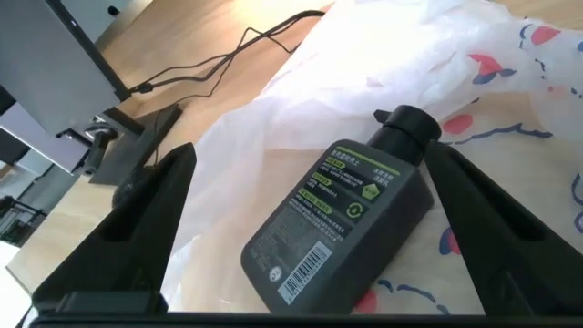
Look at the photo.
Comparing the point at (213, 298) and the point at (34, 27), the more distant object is the point at (34, 27).
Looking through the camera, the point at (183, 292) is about 10.5 inches away.
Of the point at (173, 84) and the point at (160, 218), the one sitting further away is the point at (173, 84).
